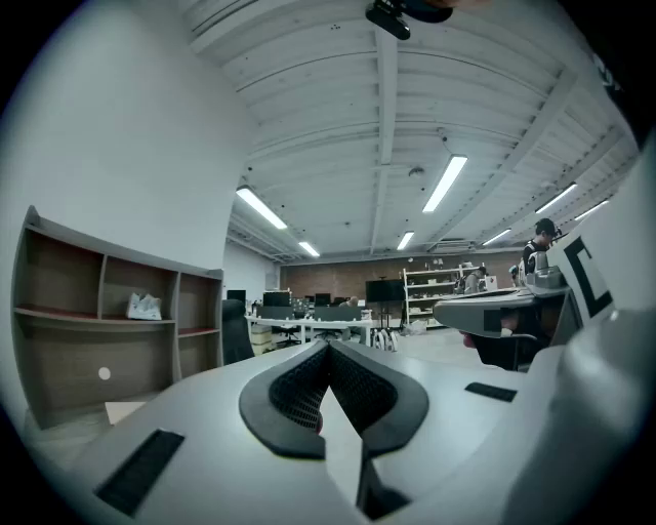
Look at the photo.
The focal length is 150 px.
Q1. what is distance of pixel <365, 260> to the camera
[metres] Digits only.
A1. 4.93

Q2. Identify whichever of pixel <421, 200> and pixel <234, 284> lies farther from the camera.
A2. pixel <234, 284>

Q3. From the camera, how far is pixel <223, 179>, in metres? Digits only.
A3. 0.89

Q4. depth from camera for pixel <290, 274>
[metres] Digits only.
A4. 5.07

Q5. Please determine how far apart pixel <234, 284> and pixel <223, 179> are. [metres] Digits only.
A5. 3.76

